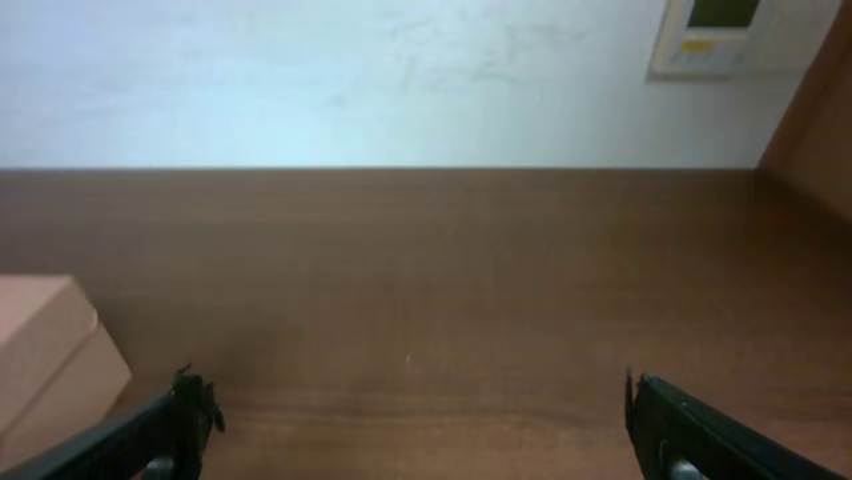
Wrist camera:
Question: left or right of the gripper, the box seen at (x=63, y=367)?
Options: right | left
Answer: left

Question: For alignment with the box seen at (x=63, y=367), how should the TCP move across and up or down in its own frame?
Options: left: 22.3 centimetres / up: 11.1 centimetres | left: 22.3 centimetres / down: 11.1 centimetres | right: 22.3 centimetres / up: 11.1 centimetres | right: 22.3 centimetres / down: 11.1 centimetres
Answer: left: 22.3 centimetres / down: 11.1 centimetres

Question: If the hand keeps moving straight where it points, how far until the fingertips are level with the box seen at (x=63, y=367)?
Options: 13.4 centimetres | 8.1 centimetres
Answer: 13.4 centimetres

